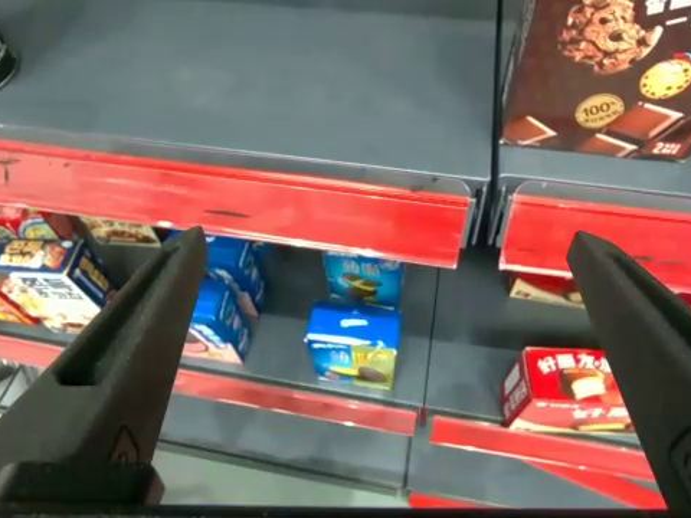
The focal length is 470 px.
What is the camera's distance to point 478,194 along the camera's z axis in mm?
228

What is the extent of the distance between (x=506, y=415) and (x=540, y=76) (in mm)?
447

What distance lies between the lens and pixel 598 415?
1.555ft

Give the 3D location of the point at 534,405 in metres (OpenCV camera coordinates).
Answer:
(0.191, 0.148, 0.467)

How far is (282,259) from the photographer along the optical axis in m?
0.681

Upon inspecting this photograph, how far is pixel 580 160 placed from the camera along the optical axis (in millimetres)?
224

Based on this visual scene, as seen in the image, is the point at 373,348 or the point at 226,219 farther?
the point at 373,348

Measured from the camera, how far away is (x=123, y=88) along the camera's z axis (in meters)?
0.267

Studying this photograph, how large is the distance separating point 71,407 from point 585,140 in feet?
0.749

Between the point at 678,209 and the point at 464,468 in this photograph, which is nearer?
the point at 678,209

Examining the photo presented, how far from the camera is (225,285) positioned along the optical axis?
0.535m

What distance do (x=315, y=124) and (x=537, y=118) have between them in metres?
0.110

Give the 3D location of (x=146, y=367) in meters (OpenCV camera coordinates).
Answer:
(-0.037, 0.020, 0.087)

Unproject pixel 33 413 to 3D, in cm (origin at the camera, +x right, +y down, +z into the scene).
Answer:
(-4.7, 2.3, 7.1)

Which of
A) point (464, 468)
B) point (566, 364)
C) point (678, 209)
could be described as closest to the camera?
point (678, 209)

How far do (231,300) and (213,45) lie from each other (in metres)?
0.321

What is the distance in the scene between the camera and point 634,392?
9.3 centimetres

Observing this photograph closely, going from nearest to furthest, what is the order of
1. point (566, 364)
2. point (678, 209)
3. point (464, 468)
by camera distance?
1. point (678, 209)
2. point (566, 364)
3. point (464, 468)

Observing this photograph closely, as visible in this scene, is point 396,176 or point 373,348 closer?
point 396,176

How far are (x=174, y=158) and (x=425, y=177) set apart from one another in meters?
0.130

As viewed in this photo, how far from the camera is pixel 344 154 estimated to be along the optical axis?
0.236 m

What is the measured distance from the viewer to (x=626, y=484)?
30.80 inches

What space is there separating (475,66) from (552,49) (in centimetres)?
8.3
